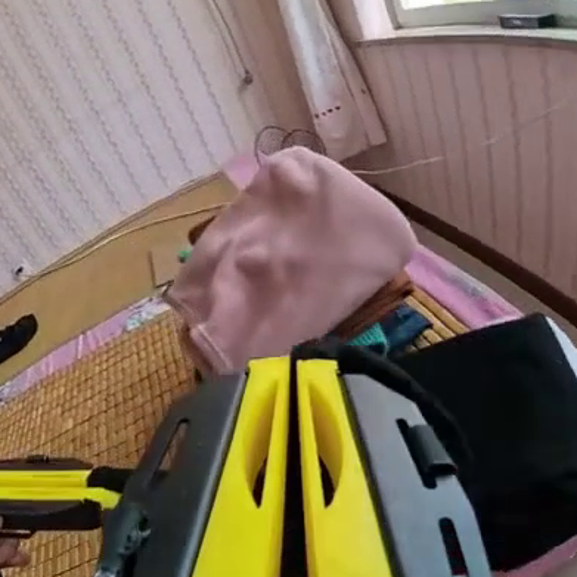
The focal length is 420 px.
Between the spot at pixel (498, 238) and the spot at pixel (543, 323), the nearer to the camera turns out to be the spot at pixel (543, 323).
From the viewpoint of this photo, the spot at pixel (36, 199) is 5.9 feet away.
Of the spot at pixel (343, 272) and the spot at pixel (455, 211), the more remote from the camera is the spot at pixel (455, 211).
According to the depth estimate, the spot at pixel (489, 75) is 3.9 feet from the camera.
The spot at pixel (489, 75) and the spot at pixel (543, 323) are 3.6 feet apart.
